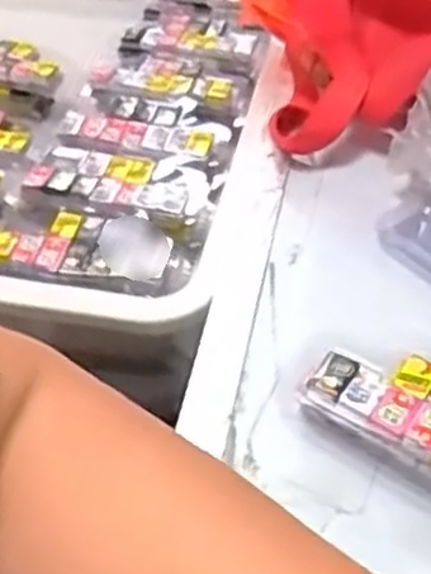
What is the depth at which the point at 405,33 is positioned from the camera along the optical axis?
0.560 m

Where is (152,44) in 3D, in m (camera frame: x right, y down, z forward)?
(-0.055, -0.213, 0.764)

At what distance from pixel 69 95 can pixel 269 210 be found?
0.287 meters

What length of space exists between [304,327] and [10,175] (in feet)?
0.953

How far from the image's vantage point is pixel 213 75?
2.358 ft

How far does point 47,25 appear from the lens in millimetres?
888

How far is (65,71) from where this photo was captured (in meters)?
0.750

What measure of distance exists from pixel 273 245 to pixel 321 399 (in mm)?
135

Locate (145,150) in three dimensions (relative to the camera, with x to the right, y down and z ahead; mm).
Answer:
(-52, -103, 656)

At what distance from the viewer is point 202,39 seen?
765mm

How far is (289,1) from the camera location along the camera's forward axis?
0.596m

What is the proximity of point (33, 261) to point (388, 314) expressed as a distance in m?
0.246

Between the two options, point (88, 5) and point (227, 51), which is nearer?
point (227, 51)

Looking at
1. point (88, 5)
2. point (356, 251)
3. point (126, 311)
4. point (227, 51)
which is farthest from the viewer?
point (88, 5)

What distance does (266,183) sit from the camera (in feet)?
1.833

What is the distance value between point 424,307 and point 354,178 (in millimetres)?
120

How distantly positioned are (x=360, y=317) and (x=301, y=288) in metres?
0.041

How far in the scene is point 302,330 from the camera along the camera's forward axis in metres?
0.463

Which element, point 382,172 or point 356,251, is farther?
point 382,172

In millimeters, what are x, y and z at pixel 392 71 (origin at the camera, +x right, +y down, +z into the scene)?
(117, -143, 560)

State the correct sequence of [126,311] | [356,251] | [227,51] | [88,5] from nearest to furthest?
[356,251]
[126,311]
[227,51]
[88,5]

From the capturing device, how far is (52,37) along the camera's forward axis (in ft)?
2.900
